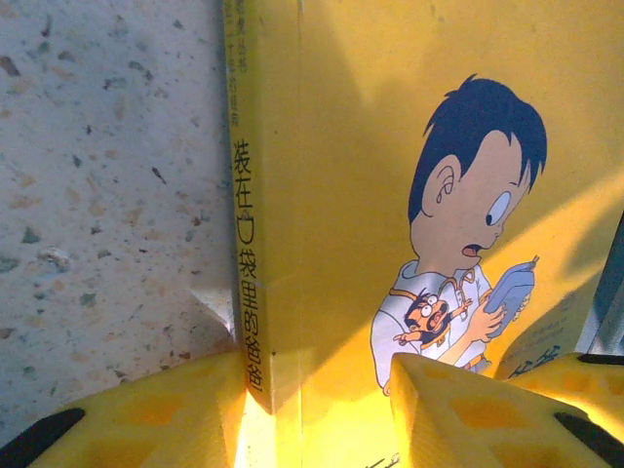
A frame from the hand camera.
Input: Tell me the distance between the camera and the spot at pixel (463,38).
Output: Close to 8.4 centimetres.
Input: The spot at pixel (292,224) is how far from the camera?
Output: 7.6 centimetres or so.
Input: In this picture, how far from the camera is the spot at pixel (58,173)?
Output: 6.4 centimetres.
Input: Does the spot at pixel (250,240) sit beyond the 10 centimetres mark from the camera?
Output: Nope.
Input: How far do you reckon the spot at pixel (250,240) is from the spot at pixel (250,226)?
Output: I'd say 0.3 centimetres.
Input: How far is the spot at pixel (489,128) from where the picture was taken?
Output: Around 9.7 centimetres.
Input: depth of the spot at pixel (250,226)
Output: That's 7.5 centimetres.
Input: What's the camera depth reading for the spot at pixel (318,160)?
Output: It's 7.4 centimetres away.
